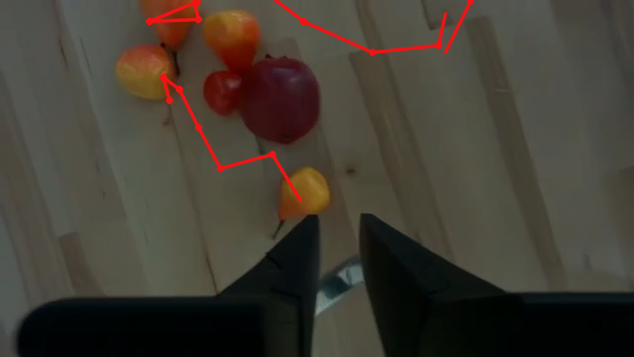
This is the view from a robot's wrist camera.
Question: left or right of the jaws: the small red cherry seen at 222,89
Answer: left

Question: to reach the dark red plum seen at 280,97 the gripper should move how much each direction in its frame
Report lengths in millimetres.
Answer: left by 28 millimetres; up by 36 millimetres; forward by 73 millimetres

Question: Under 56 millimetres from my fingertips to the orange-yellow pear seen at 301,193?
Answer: no

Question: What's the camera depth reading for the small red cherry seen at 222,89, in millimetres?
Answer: 183 millimetres

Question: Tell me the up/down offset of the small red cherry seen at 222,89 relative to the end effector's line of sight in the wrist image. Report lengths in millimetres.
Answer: up by 38 millimetres

